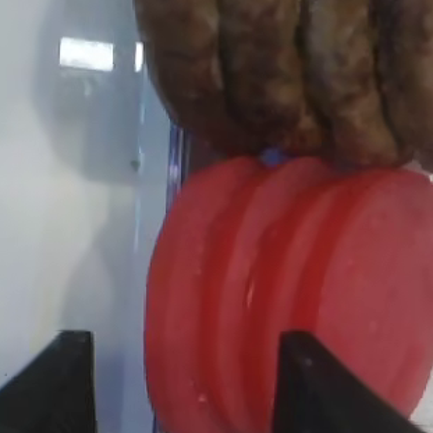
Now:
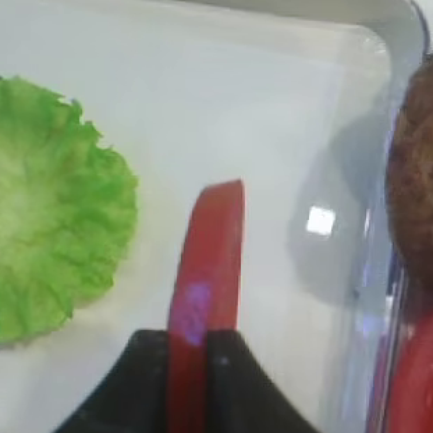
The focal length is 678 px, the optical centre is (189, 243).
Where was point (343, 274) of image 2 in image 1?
[115, 137]
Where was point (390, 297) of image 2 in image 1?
[173, 167]
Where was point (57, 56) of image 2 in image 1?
out of view
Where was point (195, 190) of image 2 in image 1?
out of view
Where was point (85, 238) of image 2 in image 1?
out of view
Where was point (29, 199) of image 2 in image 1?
out of view
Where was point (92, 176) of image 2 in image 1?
out of view
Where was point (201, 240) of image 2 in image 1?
moved
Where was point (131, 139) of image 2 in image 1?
out of view
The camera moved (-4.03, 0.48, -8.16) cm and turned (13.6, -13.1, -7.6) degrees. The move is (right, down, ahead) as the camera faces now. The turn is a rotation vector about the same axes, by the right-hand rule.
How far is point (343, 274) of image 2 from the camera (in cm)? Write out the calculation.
In image 1: (115, 137)
Lens distortion: small
Corrected for the turn = (115, 137) rotated by (-13.6, 13.1, 7.6) degrees = (275, 301)
Shift in x = 275 − 343 = -68 px
Pixels from centre = 275 − 189 = 86 px
Depth = (focal length × move right − pixels from centre × move ahead) / shift = (678 × (-4.03) − 86 × (-8.16)) / (-68) = (-2732.34 − (-701.76)) / (-68) = -2030.58 / (-68) = 29.9 cm
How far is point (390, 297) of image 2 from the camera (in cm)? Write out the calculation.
In image 1: (173, 167)
Lens distortion: small
Corrected for the turn = (173, 167) rotated by (-13.6, 13.1, 7.6) degrees = (330, 338)
Shift in x = 330 − 390 = -60 px
Pixels from centre = 330 − 189 = 141 px
Depth = (focal length × move right − pixels from centre × move ahead) / shift = (678 × (-4.03) − 141 × (-8.16)) / (-60) = (-2732.34 − (-1150.56)) / (-60) = -1581.78 / (-60) = 26.4 cm
